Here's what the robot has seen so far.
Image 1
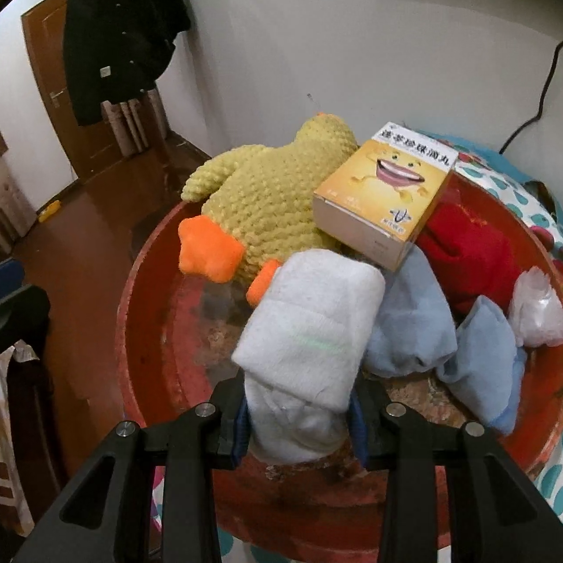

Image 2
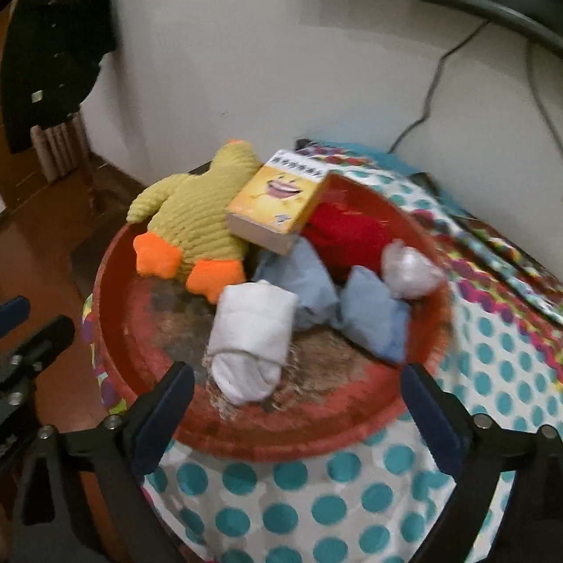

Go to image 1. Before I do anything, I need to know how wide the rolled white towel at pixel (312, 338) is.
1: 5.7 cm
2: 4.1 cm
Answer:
2
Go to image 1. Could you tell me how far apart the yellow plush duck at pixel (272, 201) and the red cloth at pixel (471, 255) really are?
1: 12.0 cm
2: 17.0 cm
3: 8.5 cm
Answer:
1
